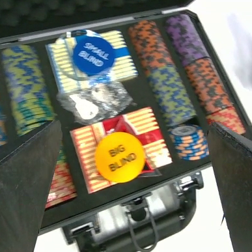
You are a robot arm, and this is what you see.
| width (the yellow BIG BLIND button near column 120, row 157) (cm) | 4.9 |
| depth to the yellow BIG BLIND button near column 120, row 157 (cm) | 24.7 |
